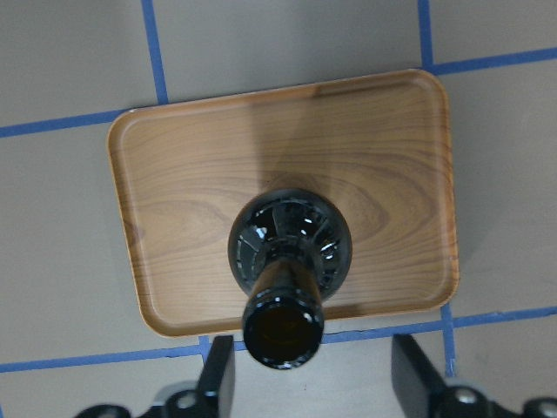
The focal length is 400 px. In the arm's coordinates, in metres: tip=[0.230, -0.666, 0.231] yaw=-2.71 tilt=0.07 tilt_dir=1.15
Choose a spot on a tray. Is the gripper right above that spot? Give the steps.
Tray: pixel (362, 143)
Spot straight below the gripper: (306, 234)
Gap right in the image ≈ 0.050 m
Gap up in the image ≈ 0.086 m
Image right, in the arm's axes = (cos(yaw), sin(yaw)) = (cos(-2.71), sin(-2.71)) = (-0.908, -0.418)
Image up, in the arm's axes = (-sin(yaw), cos(yaw)) = (0.418, -0.908)
Move = gap right * image right + gap up * image up = 0.050 * (-0.908, -0.418) + 0.086 * (0.418, -0.908) = (-0.009, -0.099) m
Goal = tip + move = (0.230, -0.666) + (-0.009, -0.099) = (0.221, -0.765) m
Distance to move = sqrt((-0.009)^2 + (-0.099)^2) = 0.099 m
Lined up (within 0.02 m)? 0.099 >= 0.02, so no
